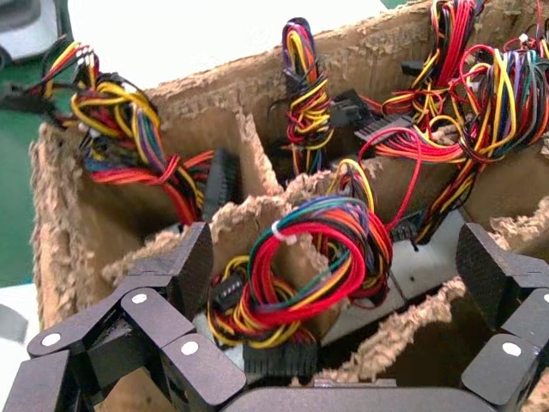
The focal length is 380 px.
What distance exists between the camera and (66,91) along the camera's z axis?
0.713 ft

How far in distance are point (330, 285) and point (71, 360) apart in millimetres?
124

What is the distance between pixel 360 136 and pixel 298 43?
2.80 inches

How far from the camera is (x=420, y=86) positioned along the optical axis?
0.269m

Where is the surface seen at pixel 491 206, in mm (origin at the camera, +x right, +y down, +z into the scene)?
(163, 0, 265)

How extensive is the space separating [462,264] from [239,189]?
18.8cm

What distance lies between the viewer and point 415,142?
8.81 inches

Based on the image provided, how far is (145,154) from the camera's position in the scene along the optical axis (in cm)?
22.5

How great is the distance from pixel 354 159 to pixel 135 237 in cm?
17.6

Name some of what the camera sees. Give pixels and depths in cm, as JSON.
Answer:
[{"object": "cardboard box", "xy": [73, 257], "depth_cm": 20.4}, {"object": "grey power supply", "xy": [425, 268], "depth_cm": 29.5}]

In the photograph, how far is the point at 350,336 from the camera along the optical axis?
0.279m

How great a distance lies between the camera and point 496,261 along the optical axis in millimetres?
107

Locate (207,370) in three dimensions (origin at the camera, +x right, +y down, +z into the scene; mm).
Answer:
(-13, 32, 75)

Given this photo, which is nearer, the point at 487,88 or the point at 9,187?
the point at 487,88

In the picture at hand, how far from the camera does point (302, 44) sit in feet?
0.767

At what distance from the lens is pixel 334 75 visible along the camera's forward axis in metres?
0.284

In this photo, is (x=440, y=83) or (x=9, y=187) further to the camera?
(x=9, y=187)

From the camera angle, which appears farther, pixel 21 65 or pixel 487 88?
pixel 21 65
